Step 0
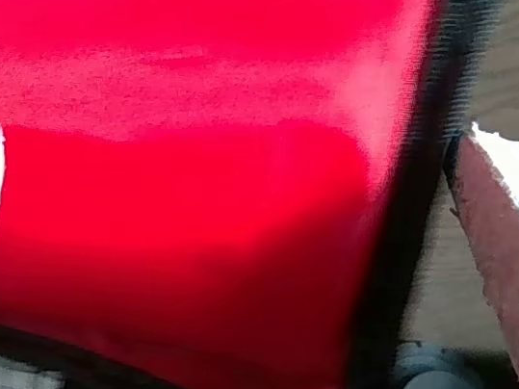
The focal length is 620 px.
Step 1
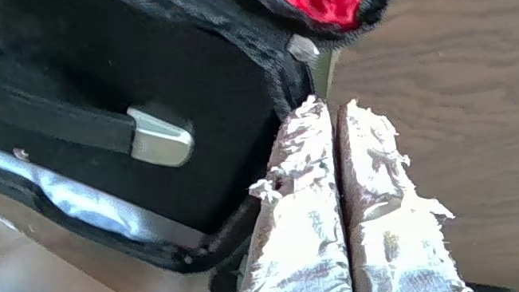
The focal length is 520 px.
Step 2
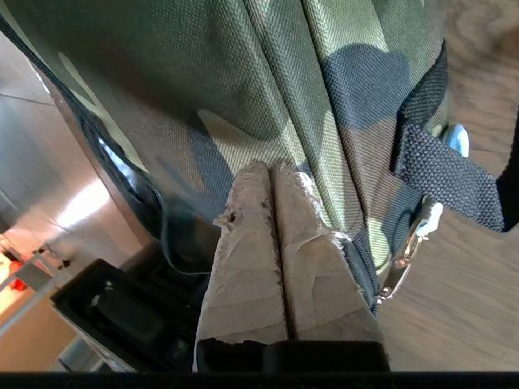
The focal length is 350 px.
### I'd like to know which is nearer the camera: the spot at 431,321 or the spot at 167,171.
the spot at 167,171

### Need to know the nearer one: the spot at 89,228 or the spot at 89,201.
the spot at 89,201

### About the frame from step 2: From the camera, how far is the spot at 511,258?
33 cm

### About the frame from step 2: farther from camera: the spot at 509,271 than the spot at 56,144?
no

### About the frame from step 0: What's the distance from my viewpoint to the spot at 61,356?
14 cm

